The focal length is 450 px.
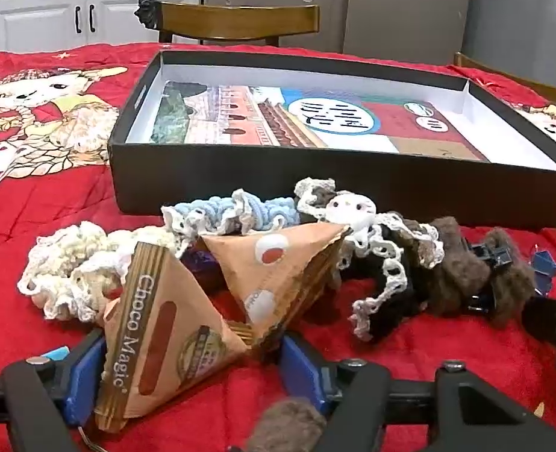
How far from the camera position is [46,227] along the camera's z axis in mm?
217

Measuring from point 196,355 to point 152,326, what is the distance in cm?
2.0

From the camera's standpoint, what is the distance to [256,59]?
0.407 m

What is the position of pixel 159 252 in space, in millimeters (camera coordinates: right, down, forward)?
(-34, 7, 126)

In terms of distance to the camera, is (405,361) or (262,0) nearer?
(405,361)

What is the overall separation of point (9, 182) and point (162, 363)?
7.49 inches

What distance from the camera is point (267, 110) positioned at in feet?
1.211

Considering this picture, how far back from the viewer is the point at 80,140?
300mm

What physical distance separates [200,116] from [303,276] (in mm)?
234

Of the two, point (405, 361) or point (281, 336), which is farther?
point (405, 361)

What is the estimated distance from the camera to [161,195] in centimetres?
23.1

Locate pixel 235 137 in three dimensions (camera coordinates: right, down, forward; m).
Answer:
(-0.030, -0.063, 0.317)

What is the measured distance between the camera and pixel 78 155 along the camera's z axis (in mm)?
286

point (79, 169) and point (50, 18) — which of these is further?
point (50, 18)

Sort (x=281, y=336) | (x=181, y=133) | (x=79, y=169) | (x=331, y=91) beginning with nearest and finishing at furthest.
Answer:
1. (x=281, y=336)
2. (x=79, y=169)
3. (x=181, y=133)
4. (x=331, y=91)

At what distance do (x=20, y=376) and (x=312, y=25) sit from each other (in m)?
1.130

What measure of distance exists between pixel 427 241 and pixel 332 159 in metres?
0.073

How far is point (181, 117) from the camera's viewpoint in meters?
0.340

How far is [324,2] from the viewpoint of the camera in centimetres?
134.1

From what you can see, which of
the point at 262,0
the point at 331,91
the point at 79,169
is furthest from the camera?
the point at 262,0

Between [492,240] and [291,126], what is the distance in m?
0.187

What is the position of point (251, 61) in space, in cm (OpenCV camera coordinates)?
(-2.1, -15.5, 40.7)

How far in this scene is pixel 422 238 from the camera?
0.564ft
